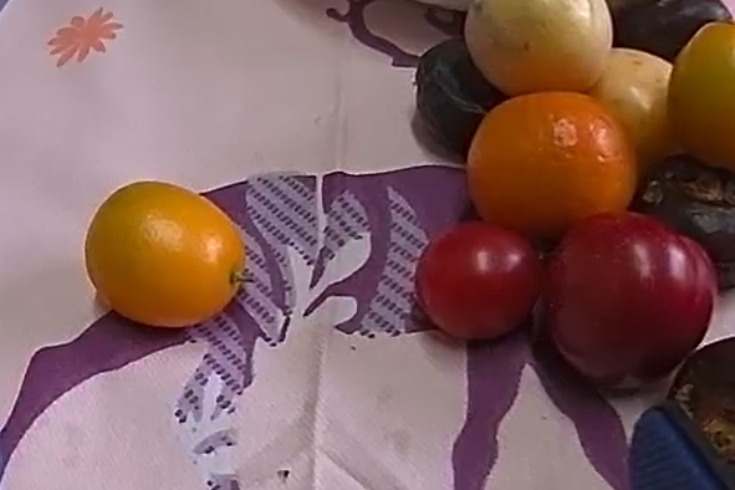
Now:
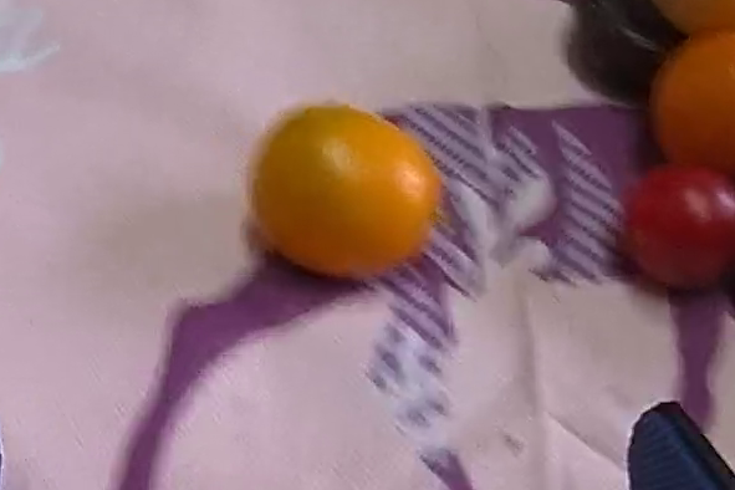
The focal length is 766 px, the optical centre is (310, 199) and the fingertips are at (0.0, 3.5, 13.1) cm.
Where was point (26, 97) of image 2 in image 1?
out of view
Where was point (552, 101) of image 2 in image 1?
[388, 165]
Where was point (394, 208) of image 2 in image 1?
[196, 271]
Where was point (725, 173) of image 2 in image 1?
[518, 231]
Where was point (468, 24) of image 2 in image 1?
[328, 97]
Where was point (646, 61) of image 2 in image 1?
[470, 123]
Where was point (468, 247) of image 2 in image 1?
[283, 302]
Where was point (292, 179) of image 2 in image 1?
[114, 249]
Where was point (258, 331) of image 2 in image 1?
[94, 372]
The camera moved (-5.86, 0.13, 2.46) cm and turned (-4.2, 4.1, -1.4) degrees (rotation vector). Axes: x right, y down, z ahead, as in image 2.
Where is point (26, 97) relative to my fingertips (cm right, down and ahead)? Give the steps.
Match in image 1: out of view, so can't triangulate
Depth by eye ≈ 21.2 cm
Right of the camera ≈ -8.3 cm
Down from the camera ≈ -3.0 cm
From the fingertips = (right, down, depth) - fingertips = (-8.3, -3.0, 21.2) - (0.0, 3.5, 13.1) = (-8.3, -6.5, 8.1) cm
Between the fingers? no
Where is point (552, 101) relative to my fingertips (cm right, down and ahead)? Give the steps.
Match in image 1: (388, 165)
Lens distortion: small
With the camera's turn undone = (388, 165) rotated by (4.2, -4.1, 1.4) degrees = (335, 110)
Parallax in x = 335 - 552 = -217 px
Pixels from centre = 335 - 310 = 25 px
Depth = (focal length · move right - pixels from centre · move ahead) / parallax = (766 · (-5.86) - 25 · 2.46) / (-217) = (-4488.76 - 61.5) / (-217) = -4550.26 / (-217) = 21.0 cm
Right of the camera ≈ 6.9 cm
Down from the camera ≈ -2.8 cm
From the fingertips = (right, down, depth) - fingertips = (6.9, -2.8, 21.0) - (0.0, 3.5, 13.1) = (6.9, -6.3, 7.9) cm
Between the fingers? no
